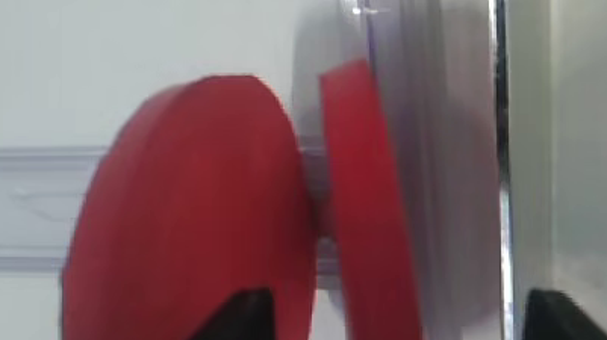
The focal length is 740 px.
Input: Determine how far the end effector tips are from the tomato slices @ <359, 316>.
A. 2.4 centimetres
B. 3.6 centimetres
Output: A
